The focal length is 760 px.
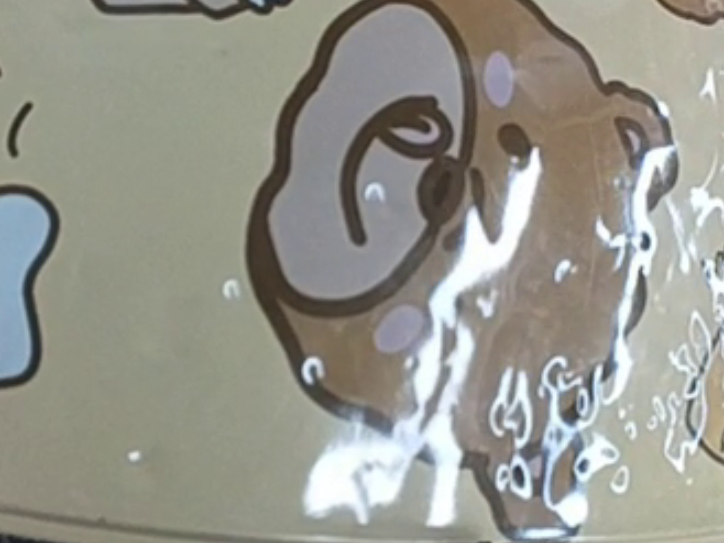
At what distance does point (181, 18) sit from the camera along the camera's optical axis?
0.095m

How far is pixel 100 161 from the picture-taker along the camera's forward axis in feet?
0.284

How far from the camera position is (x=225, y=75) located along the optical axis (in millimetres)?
97

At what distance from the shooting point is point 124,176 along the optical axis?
0.088 metres

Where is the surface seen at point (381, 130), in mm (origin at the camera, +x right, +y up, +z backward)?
(3, 20, -106)

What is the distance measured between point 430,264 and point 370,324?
1.3 cm

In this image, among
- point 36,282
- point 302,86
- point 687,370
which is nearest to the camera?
point 36,282

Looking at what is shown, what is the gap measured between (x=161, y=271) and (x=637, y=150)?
85 mm

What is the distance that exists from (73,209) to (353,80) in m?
0.044

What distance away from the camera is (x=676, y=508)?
12.0cm

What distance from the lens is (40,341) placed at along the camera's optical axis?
3.14 inches

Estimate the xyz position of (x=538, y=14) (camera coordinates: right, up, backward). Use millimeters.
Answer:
(31, 44, -123)

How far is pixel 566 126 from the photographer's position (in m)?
0.121

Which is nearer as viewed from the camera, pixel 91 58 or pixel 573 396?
pixel 91 58

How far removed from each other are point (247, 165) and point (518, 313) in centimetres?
4.5

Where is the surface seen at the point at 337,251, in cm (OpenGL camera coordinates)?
(-0.3, 0.3, -10.0)

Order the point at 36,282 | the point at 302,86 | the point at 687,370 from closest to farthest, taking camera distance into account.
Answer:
the point at 36,282
the point at 302,86
the point at 687,370

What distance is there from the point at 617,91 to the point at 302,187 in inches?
2.53

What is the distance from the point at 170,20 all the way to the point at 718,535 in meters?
0.126

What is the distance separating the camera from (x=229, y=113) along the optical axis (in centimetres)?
9.6

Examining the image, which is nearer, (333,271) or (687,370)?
(333,271)

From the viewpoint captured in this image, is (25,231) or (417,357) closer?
(25,231)

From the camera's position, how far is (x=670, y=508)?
0.119 metres
